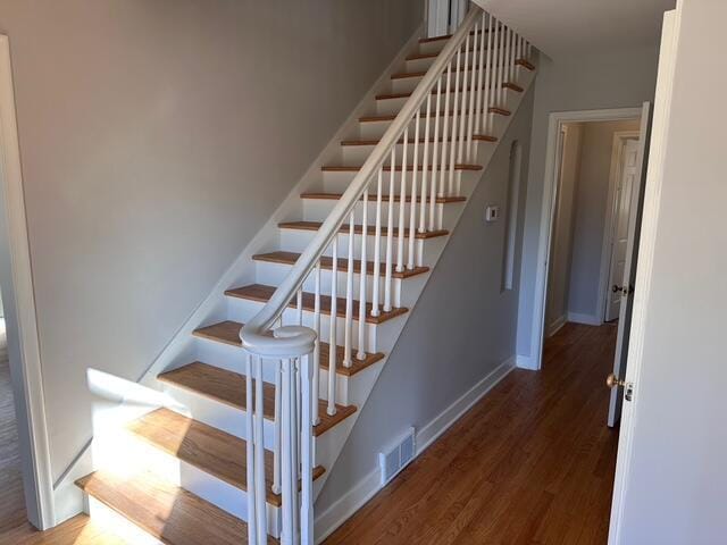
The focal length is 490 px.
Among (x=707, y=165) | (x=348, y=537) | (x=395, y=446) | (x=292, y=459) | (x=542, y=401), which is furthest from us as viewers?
(x=542, y=401)

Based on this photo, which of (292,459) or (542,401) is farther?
(542,401)

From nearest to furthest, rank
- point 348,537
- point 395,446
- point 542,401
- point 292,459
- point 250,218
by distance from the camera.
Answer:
point 292,459, point 348,537, point 395,446, point 250,218, point 542,401

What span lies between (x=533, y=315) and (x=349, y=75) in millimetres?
2446

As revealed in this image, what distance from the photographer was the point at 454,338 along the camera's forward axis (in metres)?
3.13

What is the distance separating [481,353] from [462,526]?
4.92ft

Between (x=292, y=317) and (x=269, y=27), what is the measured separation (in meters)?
1.78

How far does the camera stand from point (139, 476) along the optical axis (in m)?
2.32

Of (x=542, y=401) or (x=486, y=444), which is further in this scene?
(x=542, y=401)

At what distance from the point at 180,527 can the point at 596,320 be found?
5031 millimetres

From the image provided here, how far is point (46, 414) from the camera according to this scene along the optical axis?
2141 mm

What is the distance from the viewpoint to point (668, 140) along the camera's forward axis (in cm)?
132

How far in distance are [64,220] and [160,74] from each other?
875 mm

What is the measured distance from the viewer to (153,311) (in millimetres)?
2551

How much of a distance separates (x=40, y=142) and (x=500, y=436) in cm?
288

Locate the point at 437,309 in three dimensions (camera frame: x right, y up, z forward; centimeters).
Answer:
(44, -22, 288)

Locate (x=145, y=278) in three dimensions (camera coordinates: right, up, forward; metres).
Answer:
(-1.11, -0.03, 2.48)

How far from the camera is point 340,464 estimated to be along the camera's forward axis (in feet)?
7.20

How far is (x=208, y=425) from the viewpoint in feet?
7.96

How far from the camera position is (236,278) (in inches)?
117

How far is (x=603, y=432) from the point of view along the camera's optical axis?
123 inches

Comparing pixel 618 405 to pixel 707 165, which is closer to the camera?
pixel 707 165

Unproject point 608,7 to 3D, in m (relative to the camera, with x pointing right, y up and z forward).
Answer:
(1.31, 1.42, 2.61)
